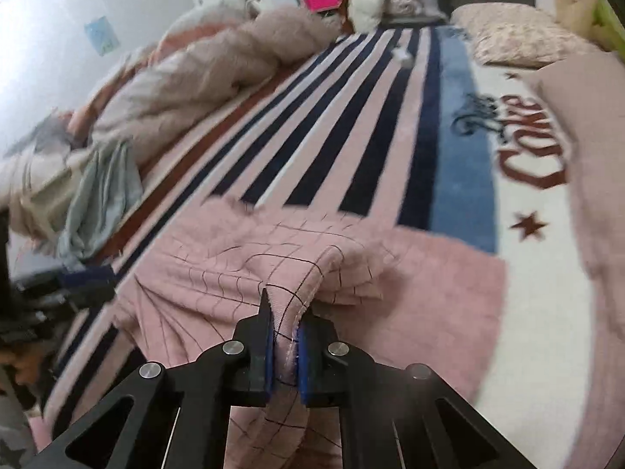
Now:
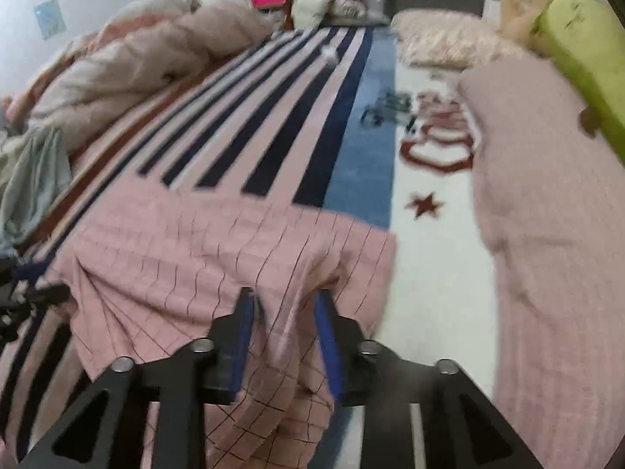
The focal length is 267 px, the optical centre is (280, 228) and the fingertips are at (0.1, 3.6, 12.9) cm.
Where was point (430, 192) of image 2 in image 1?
[533, 209]
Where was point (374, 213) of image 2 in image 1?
[481, 235]
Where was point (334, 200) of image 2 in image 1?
[442, 221]
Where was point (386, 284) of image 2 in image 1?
[497, 317]
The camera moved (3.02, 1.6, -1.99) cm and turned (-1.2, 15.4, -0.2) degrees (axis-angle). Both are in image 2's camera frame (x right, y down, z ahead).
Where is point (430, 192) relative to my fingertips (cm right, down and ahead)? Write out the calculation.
Same point in image 1: (533, 209)
Lens distortion: large, but it mostly cancels out here
With the camera's turn undone = (533, 209) rotated by (1.2, -15.4, 0.2) degrees = (423, 208)
Parallax in y = 208 - 192 = 16 px
Pixels from centre = 208 - 228 = -20 px
Depth = (focal length * move down - pixels from centre * move ahead) / parallax = (267 * 1.6 - (-20) * (-1.99)) / 16 = (427.2 - 39.8) / 16 = 387.4 / 16 = 24.2 cm
Right of the camera: about 15.5 cm
Down from the camera: about -3.7 cm
From the fingertips = (right, down, depth) - fingertips = (15.5, -3.7, 24.2) - (0.1, 3.6, 12.9) = (15.4, -7.3, 11.3) cm
Is that point where the fingertips would close? no
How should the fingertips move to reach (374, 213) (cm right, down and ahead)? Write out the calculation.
Same point in image 1: (481, 235)
Lens distortion: too large to triangulate
Depth by eye: about 23.6 cm
Right of the camera: about 8.7 cm
Down from the camera: about -1.3 cm
From the fingertips = (right, down, depth) - fingertips = (8.7, -1.3, 23.6) - (0.1, 3.6, 12.9) = (8.6, -4.9, 10.7) cm
Is that point where the fingertips would close? no
